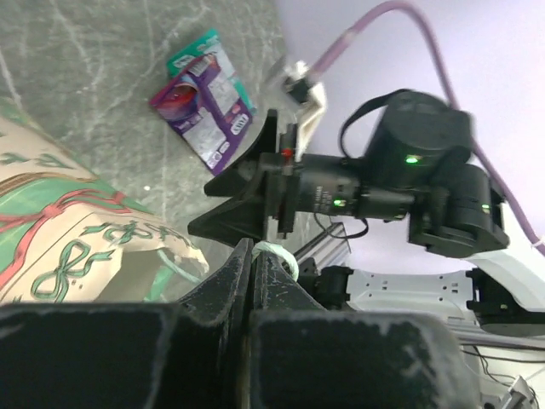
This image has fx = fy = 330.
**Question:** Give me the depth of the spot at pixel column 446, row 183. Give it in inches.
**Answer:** approx. 10.5 in

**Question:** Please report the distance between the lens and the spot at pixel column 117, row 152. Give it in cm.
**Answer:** approx. 44.2 cm

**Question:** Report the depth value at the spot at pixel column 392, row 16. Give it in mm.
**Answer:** approx. 701 mm

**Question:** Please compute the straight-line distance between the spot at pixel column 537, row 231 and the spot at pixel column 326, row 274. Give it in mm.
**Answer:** approx. 449 mm

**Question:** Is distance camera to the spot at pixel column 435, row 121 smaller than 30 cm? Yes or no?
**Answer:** yes

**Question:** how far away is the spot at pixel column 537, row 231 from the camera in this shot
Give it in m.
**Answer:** approx. 0.671 m

